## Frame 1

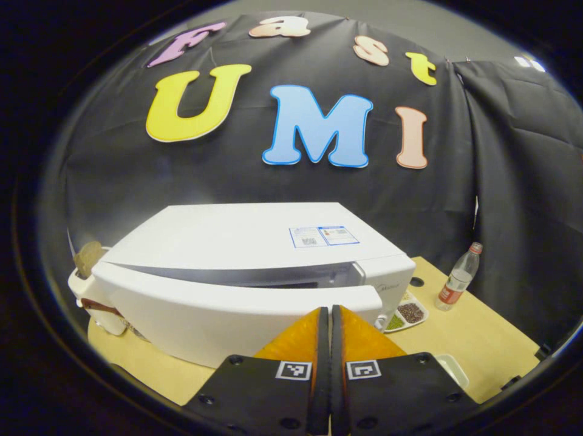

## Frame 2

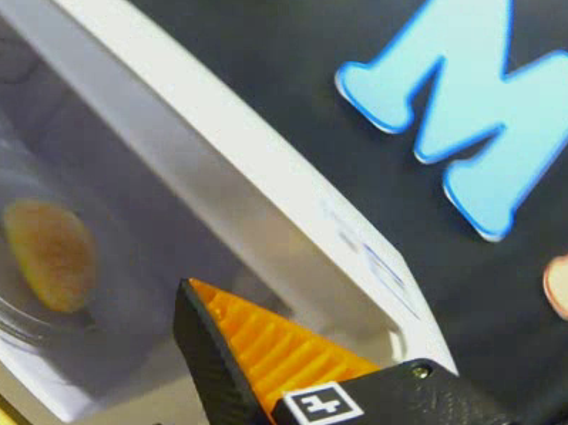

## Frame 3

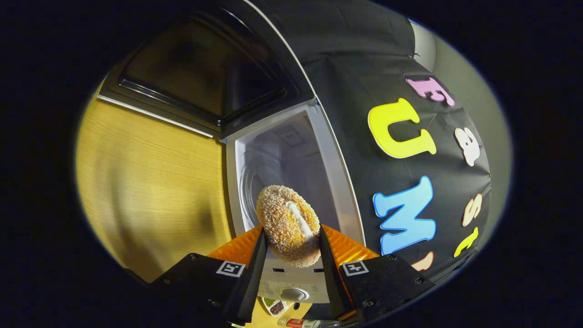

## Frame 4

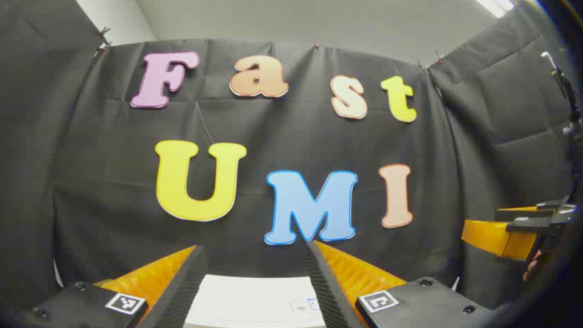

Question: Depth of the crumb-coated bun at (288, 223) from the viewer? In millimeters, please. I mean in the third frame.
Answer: 119 mm

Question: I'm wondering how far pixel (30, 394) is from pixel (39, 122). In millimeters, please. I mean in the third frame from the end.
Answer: 323 mm

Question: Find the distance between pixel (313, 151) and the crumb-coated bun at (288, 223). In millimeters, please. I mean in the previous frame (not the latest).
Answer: 371 mm

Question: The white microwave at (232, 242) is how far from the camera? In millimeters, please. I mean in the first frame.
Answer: 247 mm

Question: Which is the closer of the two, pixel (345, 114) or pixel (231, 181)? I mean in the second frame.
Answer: pixel (231, 181)

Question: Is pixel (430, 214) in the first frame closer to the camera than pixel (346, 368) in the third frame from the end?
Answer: no

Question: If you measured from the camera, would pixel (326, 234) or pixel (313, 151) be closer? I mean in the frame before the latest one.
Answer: pixel (326, 234)

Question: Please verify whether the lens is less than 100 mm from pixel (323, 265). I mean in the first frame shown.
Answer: no

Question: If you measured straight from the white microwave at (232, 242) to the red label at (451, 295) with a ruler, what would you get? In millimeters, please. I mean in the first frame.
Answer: 526 mm

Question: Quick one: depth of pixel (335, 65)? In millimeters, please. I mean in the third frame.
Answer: 547 mm

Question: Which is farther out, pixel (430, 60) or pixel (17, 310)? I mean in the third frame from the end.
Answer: pixel (430, 60)

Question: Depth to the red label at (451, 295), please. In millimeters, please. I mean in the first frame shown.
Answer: 335 mm

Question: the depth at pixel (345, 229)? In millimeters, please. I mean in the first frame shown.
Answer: 294 mm

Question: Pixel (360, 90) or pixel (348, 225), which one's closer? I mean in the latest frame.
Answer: pixel (348, 225)

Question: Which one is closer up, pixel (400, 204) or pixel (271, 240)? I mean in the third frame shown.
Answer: pixel (271, 240)

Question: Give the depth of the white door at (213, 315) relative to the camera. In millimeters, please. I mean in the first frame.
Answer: 132 mm

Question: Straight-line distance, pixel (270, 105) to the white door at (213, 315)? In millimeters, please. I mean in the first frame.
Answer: 585 mm

